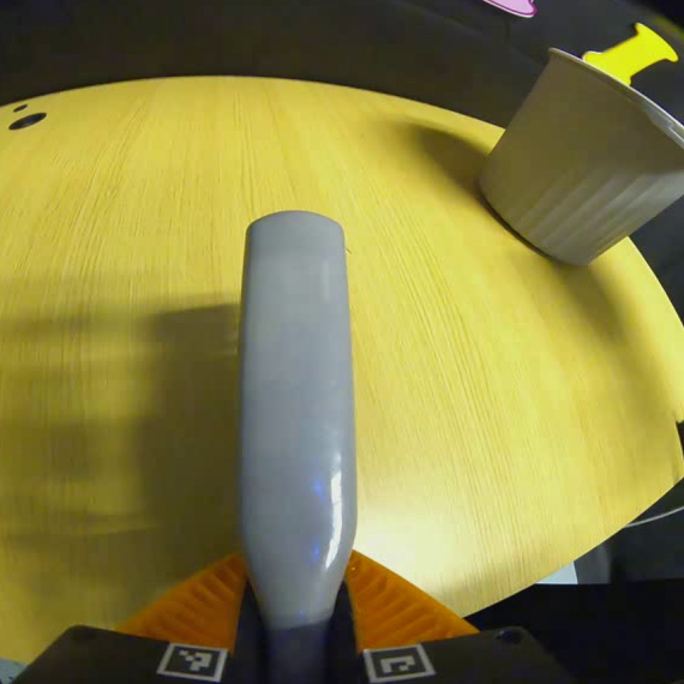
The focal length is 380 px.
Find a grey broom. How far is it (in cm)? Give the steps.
Pixel: (297, 395)
Endpoints: (239, 507), (357, 507)
Size in pixels = 357 − 239 = 118 px
True size ≈ 3.1 cm
Depth = focal length × true size ÷ size in pixels = 380 × 3.1 ÷ 118 = 10.0 cm
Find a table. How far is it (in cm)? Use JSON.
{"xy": [72, 299], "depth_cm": 20.5}
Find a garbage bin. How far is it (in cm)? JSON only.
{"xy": [587, 167], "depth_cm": 19.8}
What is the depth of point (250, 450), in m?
0.10
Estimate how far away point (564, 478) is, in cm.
22.6
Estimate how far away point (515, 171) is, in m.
0.26
